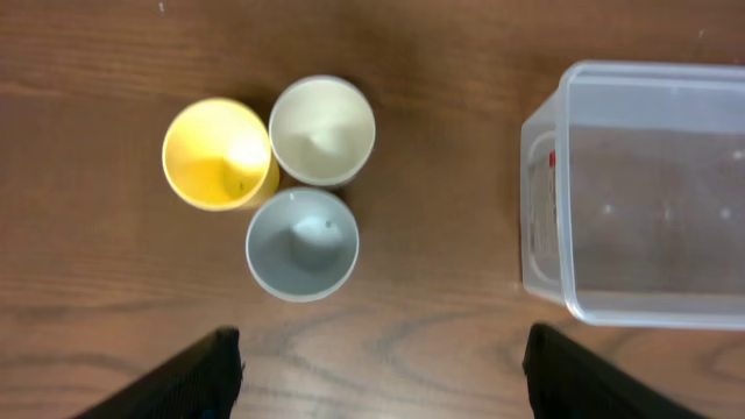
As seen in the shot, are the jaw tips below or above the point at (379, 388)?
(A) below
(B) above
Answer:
B
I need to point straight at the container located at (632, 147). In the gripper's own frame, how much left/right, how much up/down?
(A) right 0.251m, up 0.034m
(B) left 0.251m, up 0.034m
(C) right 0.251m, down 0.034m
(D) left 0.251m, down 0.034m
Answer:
C
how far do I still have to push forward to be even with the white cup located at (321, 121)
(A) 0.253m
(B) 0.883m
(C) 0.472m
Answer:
A
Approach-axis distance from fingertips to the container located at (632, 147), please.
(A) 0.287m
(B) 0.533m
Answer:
A
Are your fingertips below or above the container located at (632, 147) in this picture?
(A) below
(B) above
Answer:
A
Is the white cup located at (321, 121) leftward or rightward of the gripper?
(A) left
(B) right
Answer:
A
